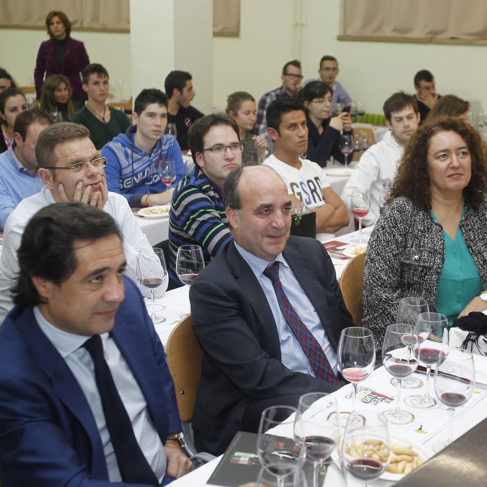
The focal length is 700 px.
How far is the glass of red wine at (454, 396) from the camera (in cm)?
157.3
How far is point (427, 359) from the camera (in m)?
1.881
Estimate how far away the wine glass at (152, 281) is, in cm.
250.4
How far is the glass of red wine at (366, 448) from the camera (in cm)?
131.7
